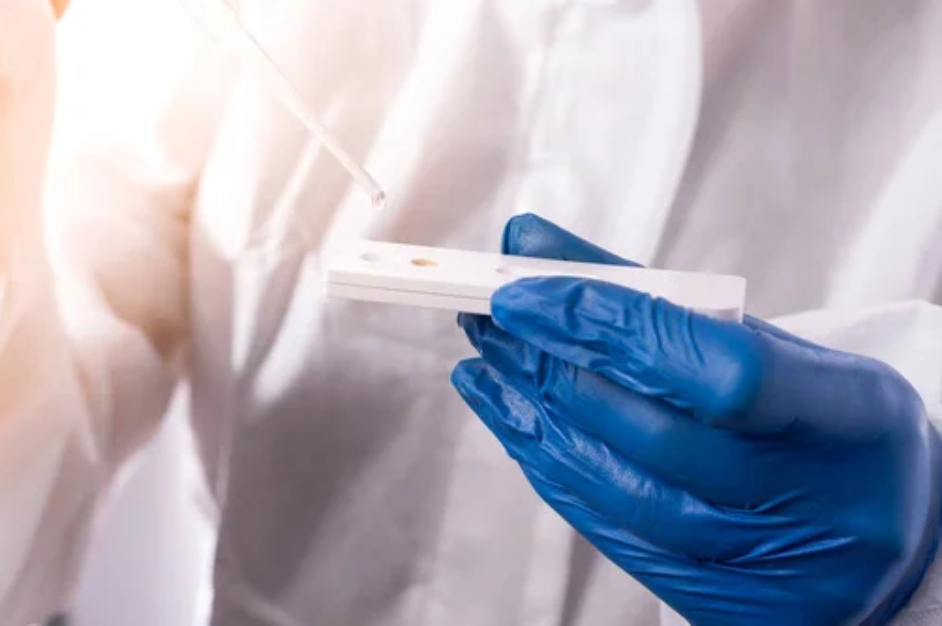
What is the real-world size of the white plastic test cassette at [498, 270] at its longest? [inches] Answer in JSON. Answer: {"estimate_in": 2.8}
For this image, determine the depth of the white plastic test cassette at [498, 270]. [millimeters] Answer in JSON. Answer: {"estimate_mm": 262}
